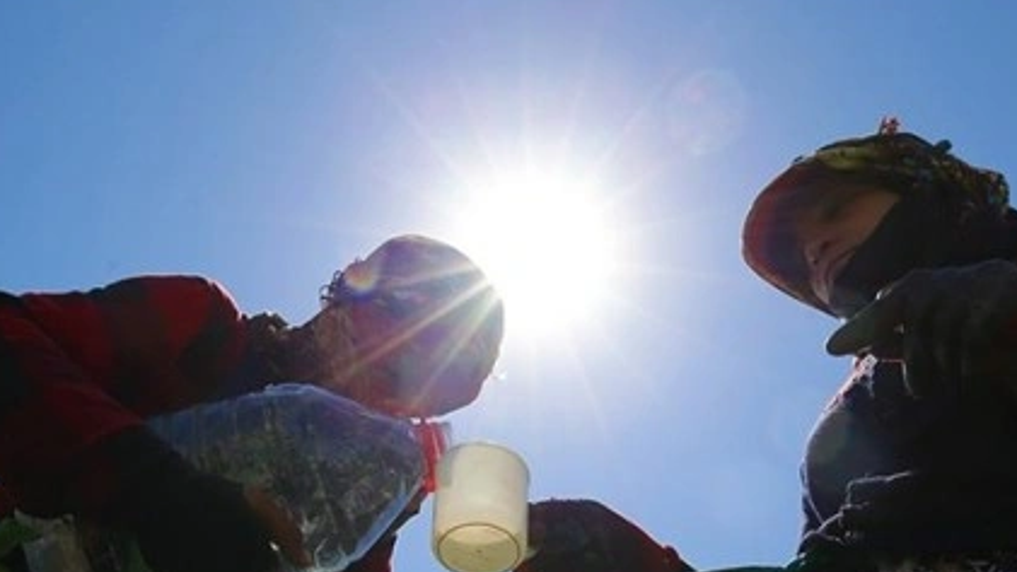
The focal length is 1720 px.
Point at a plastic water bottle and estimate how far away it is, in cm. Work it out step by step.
Pixel: (281, 462)
Opposite edges: (30, 558), (445, 428)
Apparent span = √((445 - 30)² + (558 - 428)²) = 435 px
True span ≈ 33.9 cm
Distance = focal length · true span / apparent span = 1720 · 33.9 / 435 = 134.0 cm
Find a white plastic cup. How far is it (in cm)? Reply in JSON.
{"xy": [479, 510], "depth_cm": 149.7}
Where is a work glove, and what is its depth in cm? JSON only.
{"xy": [952, 329], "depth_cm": 113.6}
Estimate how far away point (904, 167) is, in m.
1.459
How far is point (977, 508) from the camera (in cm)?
118.2
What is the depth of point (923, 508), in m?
1.202
